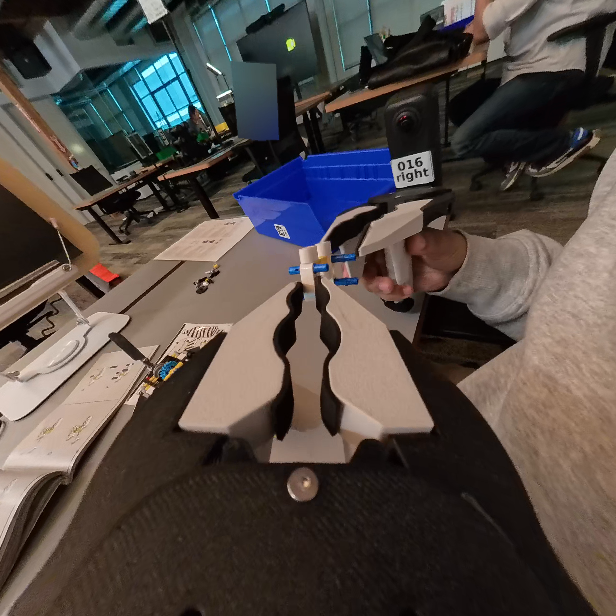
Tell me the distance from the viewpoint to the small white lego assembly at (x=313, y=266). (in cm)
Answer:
15.2 cm.
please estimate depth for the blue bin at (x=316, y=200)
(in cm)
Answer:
Approximately 68.3 cm.
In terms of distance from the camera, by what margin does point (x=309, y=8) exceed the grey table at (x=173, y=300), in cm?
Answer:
Point (x=309, y=8) is 443.3 cm farther back.
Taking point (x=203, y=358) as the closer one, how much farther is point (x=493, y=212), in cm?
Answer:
Roughly 151.6 cm.
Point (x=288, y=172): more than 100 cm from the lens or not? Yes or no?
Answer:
no
